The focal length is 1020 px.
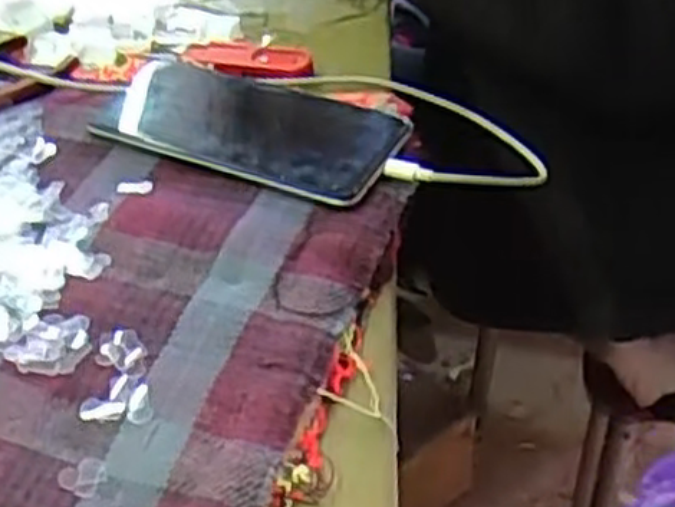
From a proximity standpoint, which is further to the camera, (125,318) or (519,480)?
(519,480)

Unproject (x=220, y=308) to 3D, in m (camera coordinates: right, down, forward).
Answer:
(-0.051, 0.024, 0.444)

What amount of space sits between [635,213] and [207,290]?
14.59 inches

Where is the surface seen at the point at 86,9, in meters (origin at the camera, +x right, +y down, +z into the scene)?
(-0.186, -0.181, 0.746)

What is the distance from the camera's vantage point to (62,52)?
635 mm

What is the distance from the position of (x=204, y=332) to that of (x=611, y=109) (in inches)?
13.68

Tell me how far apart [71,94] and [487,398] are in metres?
0.921

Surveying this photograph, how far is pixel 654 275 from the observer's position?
749 millimetres

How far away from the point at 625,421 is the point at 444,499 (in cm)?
33.3

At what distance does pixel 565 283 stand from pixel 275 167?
330 millimetres

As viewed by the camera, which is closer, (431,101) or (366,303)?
(366,303)

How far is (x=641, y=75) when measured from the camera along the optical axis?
0.647 meters

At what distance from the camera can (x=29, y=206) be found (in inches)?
19.65

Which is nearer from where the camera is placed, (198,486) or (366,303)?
(198,486)

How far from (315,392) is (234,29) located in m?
0.329

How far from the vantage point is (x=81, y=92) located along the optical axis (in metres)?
0.586

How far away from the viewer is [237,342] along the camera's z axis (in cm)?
42.4

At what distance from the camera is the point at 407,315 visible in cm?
133.9

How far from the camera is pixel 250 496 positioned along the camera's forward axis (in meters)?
0.369

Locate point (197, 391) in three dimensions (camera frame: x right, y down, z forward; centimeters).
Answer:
(-5.6, 5.5, 40.7)

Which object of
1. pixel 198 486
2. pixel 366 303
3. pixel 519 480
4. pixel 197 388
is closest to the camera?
pixel 198 486

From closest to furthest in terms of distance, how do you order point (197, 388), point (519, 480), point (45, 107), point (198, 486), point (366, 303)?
point (198, 486), point (197, 388), point (366, 303), point (45, 107), point (519, 480)

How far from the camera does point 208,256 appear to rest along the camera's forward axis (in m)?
0.468
